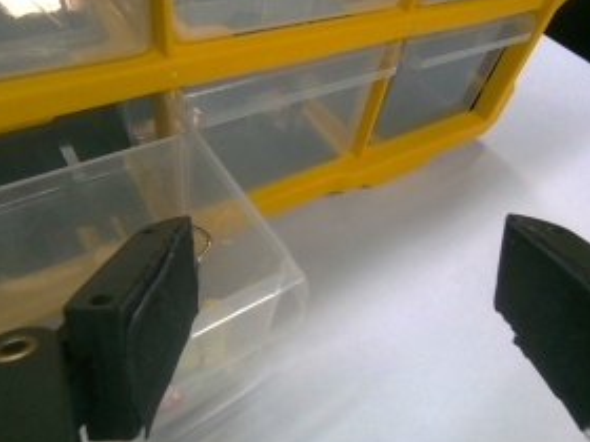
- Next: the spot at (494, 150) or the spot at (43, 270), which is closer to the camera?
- the spot at (43, 270)
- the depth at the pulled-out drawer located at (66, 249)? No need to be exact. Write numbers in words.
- one hundred eighty-eight millimetres
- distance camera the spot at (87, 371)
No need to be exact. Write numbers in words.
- sixty-eight millimetres
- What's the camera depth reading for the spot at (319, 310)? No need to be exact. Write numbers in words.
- two hundred forty-two millimetres
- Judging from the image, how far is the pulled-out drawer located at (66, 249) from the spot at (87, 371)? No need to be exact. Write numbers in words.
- one hundred thirty-five millimetres
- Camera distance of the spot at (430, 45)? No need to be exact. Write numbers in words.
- two hundred thirty-nine millimetres
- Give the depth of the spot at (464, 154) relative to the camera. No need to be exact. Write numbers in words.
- three hundred forty-eight millimetres
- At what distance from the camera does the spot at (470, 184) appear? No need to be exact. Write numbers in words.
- three hundred twenty-eight millimetres
